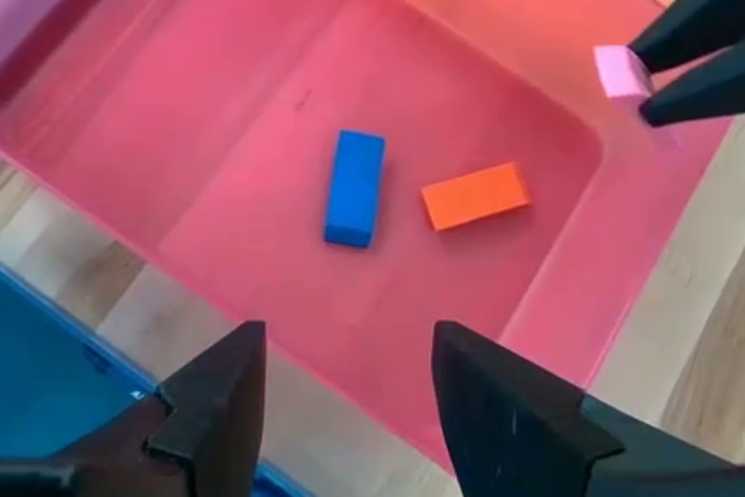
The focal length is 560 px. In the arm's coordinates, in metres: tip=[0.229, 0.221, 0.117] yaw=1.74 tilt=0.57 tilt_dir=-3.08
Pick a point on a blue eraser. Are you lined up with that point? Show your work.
Blue eraser: pixel (353, 190)
Going straight down, the gripper lands at: (311, 364)
Gap right in the image ≈ 0.018 m
Gap up in the image ≈ 0.073 m
Image right, in the arm's axes = (cos(yaw), sin(yaw)) = (cos(1.74), sin(1.74)) = (-0.168, 0.986)
Image up, in the arm's axes = (-sin(yaw), cos(yaw)) = (-0.986, -0.168)
Move = gap right × image right + gap up × image up = 0.018 × (-0.168, 0.986) + 0.073 × (-0.986, -0.168) = (-0.075, 0.005) m
Goal = tip + move = (0.229, 0.221) + (-0.075, 0.005) = (0.154, 0.226) m
Distance to move = √((-0.075)² + 0.005²) = 0.075 m
Lined up (within 0.02 m)? 0.075 ≥ 0.02, so no
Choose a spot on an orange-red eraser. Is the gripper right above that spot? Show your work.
Orange-red eraser: pixel (474, 197)
Going straight down, the gripper lands at: (311, 364)
Gap right in the image ≈ 0.071 m
Gap up in the image ≈ 0.072 m
Image right, in the arm's axes = (cos(yaw), sin(yaw)) = (cos(1.74), sin(1.74)) = (-0.168, 0.986)
Image up, in the arm's axes = (-sin(yaw), cos(yaw)) = (-0.986, -0.168)
Move = gap right × image right + gap up × image up = 0.071 × (-0.168, 0.986) + 0.072 × (-0.986, -0.168) = (-0.083, 0.058) m
Goal = tip + move = (0.229, 0.221) + (-0.083, 0.058) = (0.146, 0.279) m
Distance to move = √((-0.083)² + 0.058²) = 0.101 m
Lined up (within 0.02 m)? 0.101 ≥ 0.02, so no
